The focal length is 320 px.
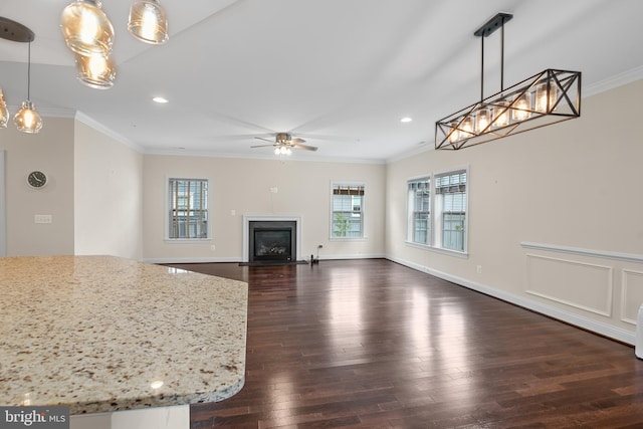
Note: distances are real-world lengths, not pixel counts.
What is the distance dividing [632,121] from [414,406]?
3506mm

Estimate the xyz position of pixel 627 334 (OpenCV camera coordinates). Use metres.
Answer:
(3.09, 1.21, 3.20)

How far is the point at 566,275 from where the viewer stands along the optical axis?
3.82 metres

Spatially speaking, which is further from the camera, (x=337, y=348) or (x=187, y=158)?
(x=187, y=158)

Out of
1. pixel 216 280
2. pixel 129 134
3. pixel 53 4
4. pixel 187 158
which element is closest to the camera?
pixel 216 280

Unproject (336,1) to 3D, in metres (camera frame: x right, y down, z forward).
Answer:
(0.10, -1.42, 2.11)

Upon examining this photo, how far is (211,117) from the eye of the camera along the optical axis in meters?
4.70

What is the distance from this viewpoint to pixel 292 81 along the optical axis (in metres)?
3.42

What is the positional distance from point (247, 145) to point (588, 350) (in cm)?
611

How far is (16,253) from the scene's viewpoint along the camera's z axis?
425 cm

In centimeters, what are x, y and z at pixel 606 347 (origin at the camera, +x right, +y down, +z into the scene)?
(281, 131, 313)

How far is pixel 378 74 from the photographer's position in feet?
10.5

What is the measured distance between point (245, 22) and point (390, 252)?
6.86 meters

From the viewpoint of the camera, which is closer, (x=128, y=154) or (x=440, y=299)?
(x=440, y=299)

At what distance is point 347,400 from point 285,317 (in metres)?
1.73

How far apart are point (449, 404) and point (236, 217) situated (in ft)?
21.0

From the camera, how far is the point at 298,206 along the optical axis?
26.4 feet

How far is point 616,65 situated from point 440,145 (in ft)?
6.13

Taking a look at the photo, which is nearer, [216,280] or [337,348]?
[216,280]

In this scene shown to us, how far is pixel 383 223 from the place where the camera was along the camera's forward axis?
8586 mm

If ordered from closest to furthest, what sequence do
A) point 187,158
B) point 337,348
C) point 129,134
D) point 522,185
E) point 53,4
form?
1. point 53,4
2. point 337,348
3. point 522,185
4. point 129,134
5. point 187,158

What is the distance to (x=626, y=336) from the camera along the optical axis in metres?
3.20

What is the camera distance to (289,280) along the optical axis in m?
5.89
